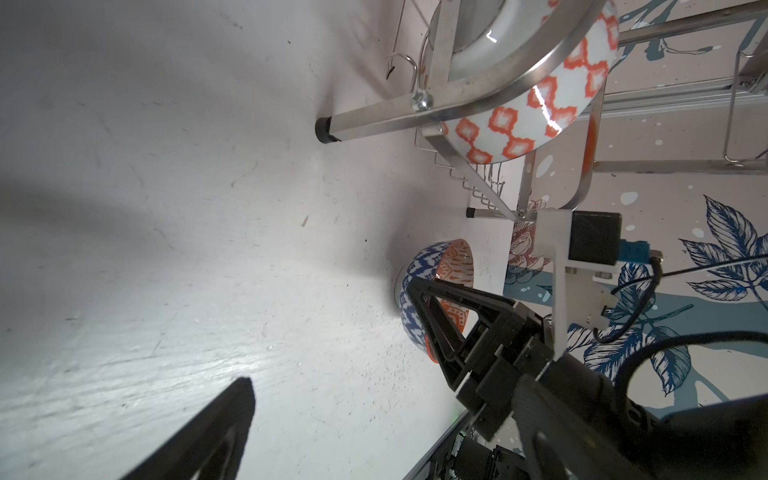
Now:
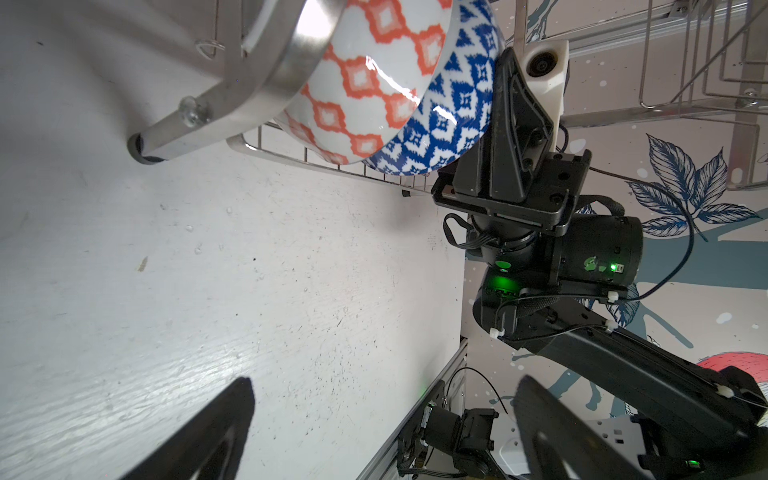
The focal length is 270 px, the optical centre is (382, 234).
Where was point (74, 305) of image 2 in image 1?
[265, 240]
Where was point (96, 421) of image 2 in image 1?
[255, 343]
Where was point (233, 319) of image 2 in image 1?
[344, 288]
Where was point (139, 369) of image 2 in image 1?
[285, 309]
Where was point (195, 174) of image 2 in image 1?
[345, 158]
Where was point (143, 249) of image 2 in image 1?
[307, 209]
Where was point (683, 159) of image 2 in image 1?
[744, 224]
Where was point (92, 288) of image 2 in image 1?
[276, 230]
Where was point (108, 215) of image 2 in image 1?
[295, 176]
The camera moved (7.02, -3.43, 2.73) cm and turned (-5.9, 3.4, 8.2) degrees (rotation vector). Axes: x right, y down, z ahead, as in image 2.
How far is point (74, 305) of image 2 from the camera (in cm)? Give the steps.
Match in image 1: (265, 240)
Lens distortion: small
Corrected for the turn = (265, 240) rotated by (5.9, -3.4, -8.2) degrees = (246, 230)
Disparity in x = 246 − 74 = 172 px
Pixels from centre = 246 − 382 = -136 px
Depth = (focal length × move right − pixels from centre × move ahead) / disparity = (270 × 7.02 − (-136) × 2.73) / 172 = (1895.4 − (-371.28)) / 172 = 2266.68 / 172 = 13.2 cm
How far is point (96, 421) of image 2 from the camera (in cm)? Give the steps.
Match in image 1: (255, 343)
Lens distortion: small, but non-square pixels can throw off triangulation
Depth ≈ 14.1 cm
